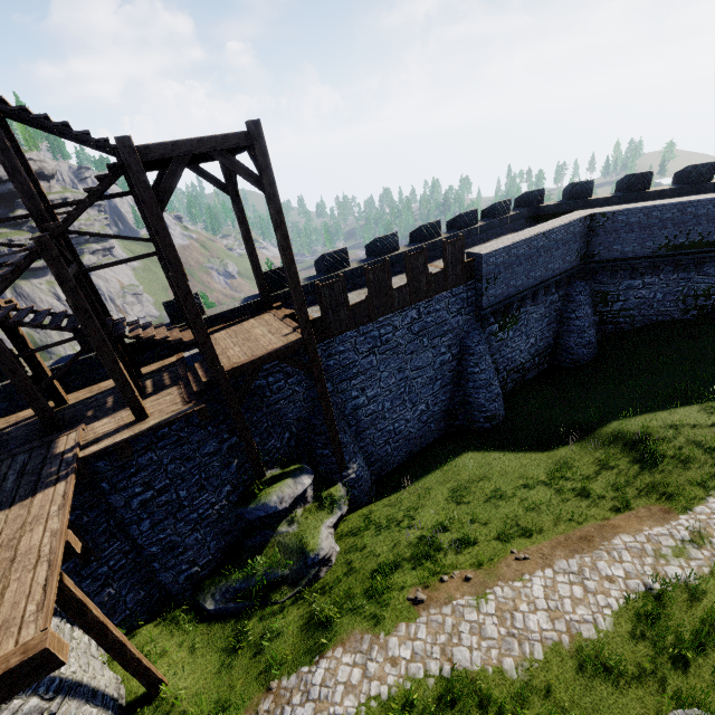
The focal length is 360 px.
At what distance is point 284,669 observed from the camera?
31.9ft

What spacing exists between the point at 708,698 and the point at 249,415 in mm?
13185

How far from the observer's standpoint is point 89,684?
8.37 m

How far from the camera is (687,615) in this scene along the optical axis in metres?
8.74

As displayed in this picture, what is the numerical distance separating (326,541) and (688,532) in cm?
1103

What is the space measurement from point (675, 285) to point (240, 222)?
75.9 feet

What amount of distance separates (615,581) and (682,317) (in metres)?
18.3

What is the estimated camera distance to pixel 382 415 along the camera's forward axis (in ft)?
53.8

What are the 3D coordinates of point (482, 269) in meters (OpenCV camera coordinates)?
(5.57, -3.92, 16.00)

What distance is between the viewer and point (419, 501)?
14875 millimetres

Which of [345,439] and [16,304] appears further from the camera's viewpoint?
[345,439]

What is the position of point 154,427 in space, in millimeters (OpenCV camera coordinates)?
(-5548, 1910, 9781)

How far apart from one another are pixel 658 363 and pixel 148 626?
24642 mm

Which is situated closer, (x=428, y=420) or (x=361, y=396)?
(x=361, y=396)

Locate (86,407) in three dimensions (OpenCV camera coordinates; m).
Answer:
(-8.74, 1.60, 11.53)

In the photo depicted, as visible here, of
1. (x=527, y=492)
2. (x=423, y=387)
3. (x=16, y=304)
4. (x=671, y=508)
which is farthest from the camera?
(x=423, y=387)

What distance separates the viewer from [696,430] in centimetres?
1403

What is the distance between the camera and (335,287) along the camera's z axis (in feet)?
42.3

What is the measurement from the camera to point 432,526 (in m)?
12.8

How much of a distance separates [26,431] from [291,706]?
10.7 meters

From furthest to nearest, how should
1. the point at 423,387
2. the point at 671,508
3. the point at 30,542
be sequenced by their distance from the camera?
the point at 423,387, the point at 671,508, the point at 30,542

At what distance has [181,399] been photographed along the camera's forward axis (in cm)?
1095

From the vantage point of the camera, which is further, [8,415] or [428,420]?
[428,420]
